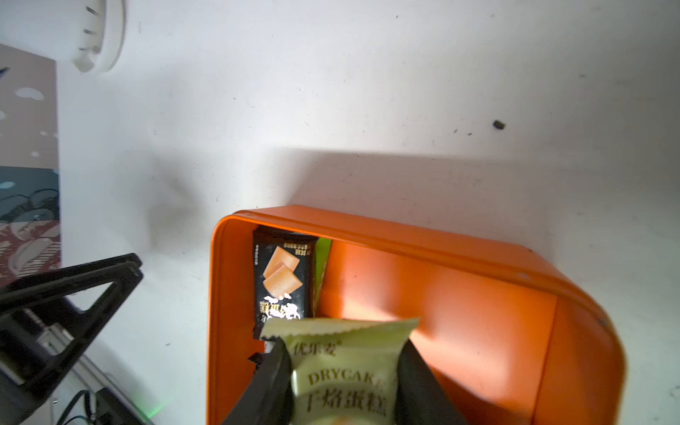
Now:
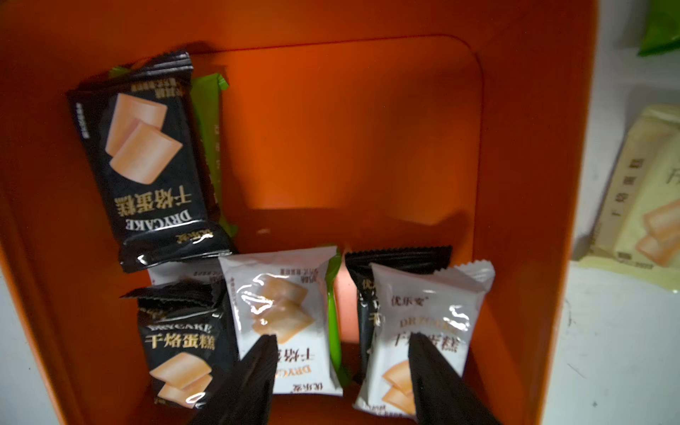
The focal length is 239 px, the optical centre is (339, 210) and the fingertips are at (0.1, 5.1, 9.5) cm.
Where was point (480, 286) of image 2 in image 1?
out of view
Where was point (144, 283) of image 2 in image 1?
[260, 345]
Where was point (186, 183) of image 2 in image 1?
[299, 305]
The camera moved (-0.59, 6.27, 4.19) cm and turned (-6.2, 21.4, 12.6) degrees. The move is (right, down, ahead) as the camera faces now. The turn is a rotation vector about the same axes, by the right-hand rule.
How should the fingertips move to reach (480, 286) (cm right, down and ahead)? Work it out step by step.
In image 1: out of view, so can't triangulate
Depth by eye ≈ 10.3 cm
Right of the camera ≈ 6.1 cm
Down from the camera ≈ 3.1 cm
Offset = (right, down, depth) - fingertips = (6.1, 3.1, 10.3) - (0.1, 5.1, 9.5) = (6.0, -2.0, 0.8) cm
Between the fingers? no
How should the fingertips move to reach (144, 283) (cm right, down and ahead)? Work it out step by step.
In image 1: (260, 345)
Lens distortion: small
Corrected for the turn = (260, 345) rotated by (6.2, -21.4, -12.6) degrees = (188, 360)
Disparity in y = 360 - 283 = 77 px
Pixels from centre = 360 - 210 = 150 px
Depth = (focal length * move down - pixels from centre * move ahead) / disparity = (239 * 6.27 - 150 * 4.19) / 77 = (1498.53 - 628.5) / 77 = 870.03 / 77 = 11.3 cm
Right of the camera ≈ -9.3 cm
Down from the camera ≈ 3.2 cm
Offset = (right, down, depth) - fingertips = (-9.3, 3.2, 11.3) - (0.1, 5.1, 9.5) = (-9.4, -1.9, 1.8) cm
Between the fingers? no
